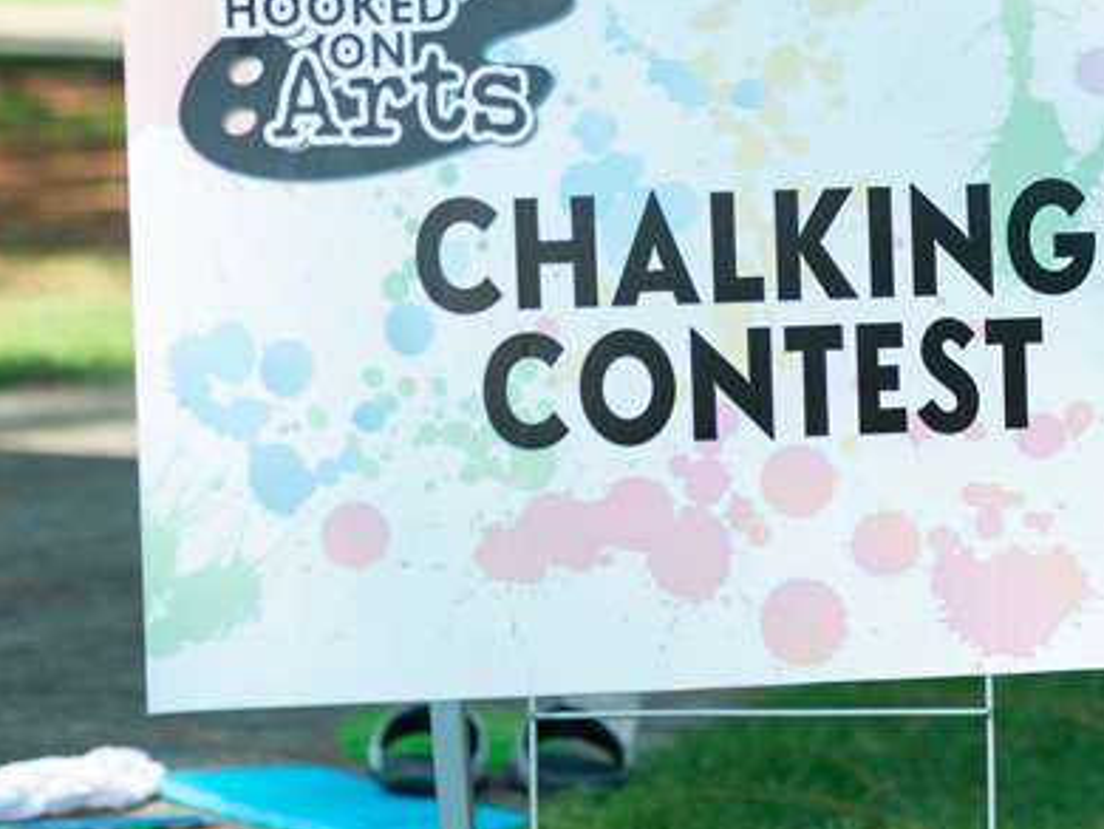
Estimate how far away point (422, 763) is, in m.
4.51
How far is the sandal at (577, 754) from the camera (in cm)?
454.3
